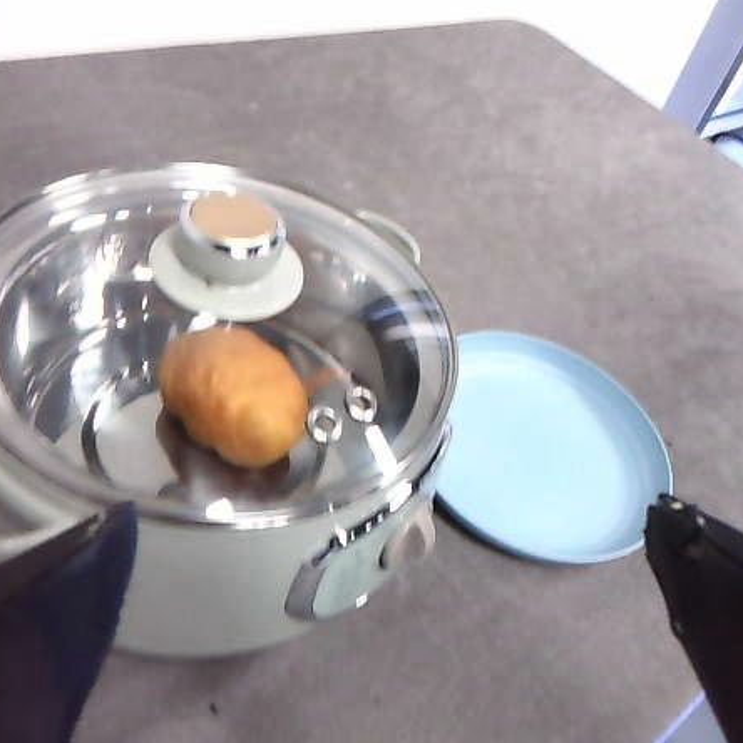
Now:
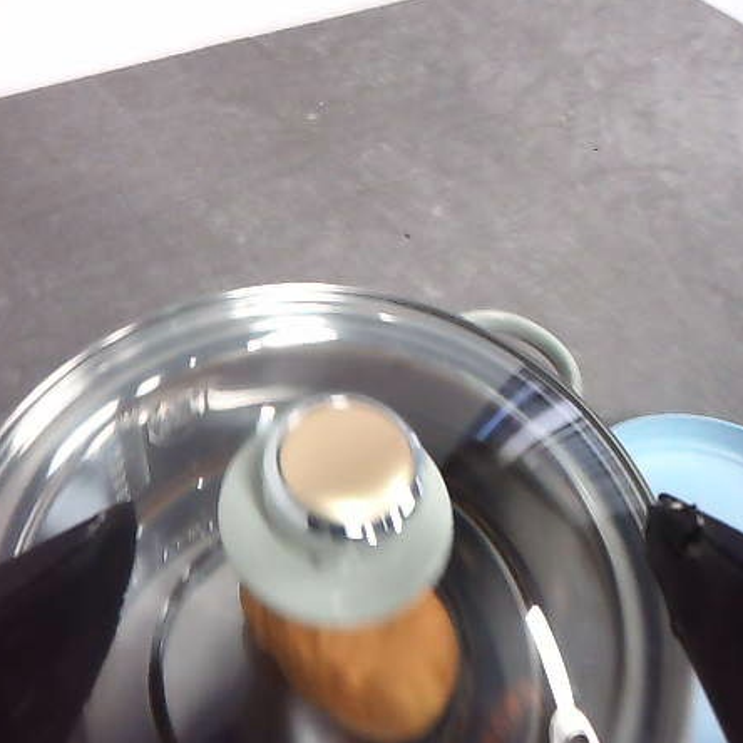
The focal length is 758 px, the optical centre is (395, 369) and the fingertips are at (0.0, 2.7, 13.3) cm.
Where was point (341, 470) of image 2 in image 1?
[232, 228]
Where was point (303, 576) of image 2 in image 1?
[200, 291]
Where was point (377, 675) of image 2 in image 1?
[249, 401]
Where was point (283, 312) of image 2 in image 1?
[208, 186]
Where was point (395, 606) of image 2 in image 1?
[257, 314]
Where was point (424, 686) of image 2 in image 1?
[280, 419]
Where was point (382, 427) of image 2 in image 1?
[261, 211]
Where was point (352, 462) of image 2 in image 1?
[239, 226]
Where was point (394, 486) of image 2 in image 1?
[262, 236]
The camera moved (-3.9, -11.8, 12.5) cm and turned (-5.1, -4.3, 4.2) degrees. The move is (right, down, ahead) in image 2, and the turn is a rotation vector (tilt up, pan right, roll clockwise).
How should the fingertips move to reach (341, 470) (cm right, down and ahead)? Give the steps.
Match in image 1: (232, 228)
Lens distortion: small
Without the rotation = (232, 228) rotated by (5.1, 4.3, -4.2) degrees = (276, 170)
Disparity in y = 170 - 470 = -300 px
Pixels from centre = 170 - 369 = -199 px
Depth = (focal length * move down - pixels from centre * move ahead) / disparity = (758 * (-11.8) - (-199) * 12.5) / (-300) = (-8944.4 - (-2487.5)) / (-300) = -6456.9 / (-300) = 21.5 cm
Right of the camera = (x - centre x) * depth / focal length = (341 - 395) * 21.5 / 758 = -1.5 cm
Down from the camera = (y - centre y) * depth / focal length = (470 - 369) * 21.5 / 758 = 2.9 cm
From the fingertips = (right, down, depth) - fingertips = (-1.5, 2.9, 21.5) - (0.0, 2.7, 13.3) = (-1.5, 0.2, 8.2) cm
Between the fingers? no
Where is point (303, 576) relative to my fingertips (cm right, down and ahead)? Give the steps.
Match in image 1: (200, 291)
Lens distortion: small
Without the rotation = (200, 291) rotated by (5.1, 4.3, -4.2) degrees = (250, 236)
Disparity in y = 236 - 576 = -340 px
Pixels from centre = 236 - 369 = -133 px
Depth = (focal length * move down - pixels from centre * move ahead) / disparity = (758 * (-11.8) - (-133) * 12.5) / (-340) = (-8944.4 - (-1662.5)) / (-340) = -7281.9 / (-340) = 21.4 cm
Right of the camera = (x - centre x) * depth / focal length = (303 - 395) * 21.4 / 758 = -2.6 cm
Down from the camera = (y - centre y) * depth / focal length = (576 - 369) * 21.4 / 758 = 5.8 cm
From the fingertips = (right, down, depth) - fingertips = (-2.6, 5.8, 21.4) - (0.0, 2.7, 13.3) = (-2.6, 3.1, 8.1) cm
Between the fingers? no
